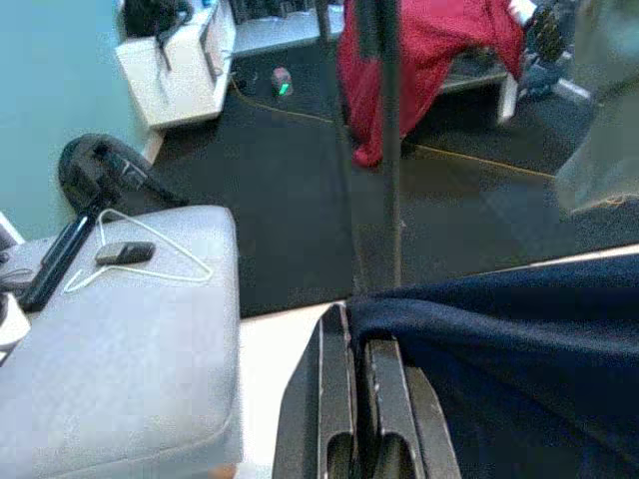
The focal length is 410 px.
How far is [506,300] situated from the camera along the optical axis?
0.092 metres

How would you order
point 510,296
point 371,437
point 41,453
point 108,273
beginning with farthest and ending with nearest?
point 108,273 → point 41,453 → point 510,296 → point 371,437

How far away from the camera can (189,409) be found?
519mm

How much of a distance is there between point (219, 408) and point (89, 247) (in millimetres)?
504

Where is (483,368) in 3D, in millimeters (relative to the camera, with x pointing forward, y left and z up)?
(88, -35, -28)

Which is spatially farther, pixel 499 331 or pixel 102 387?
pixel 102 387

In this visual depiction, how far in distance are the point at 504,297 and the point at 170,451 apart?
54.5 centimetres

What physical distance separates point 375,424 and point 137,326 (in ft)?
2.111

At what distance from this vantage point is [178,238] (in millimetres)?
805

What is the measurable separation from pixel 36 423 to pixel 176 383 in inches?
7.65

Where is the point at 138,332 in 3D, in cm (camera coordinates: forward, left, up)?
(62.0, 28.4, -14.3)

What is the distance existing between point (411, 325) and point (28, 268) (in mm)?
945

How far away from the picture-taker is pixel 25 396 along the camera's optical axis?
1.841 feet

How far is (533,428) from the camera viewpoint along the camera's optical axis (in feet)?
0.308

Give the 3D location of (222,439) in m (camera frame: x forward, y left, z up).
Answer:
(0.524, 0.131, -0.260)

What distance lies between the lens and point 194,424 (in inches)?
20.21

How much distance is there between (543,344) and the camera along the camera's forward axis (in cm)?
8.0

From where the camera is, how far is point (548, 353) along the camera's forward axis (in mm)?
81

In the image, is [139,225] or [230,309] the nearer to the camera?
[230,309]

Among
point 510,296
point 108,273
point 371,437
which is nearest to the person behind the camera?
point 371,437

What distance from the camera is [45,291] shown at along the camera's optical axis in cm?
75.1

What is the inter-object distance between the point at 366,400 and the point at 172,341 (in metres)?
0.586

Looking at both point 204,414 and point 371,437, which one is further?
point 204,414
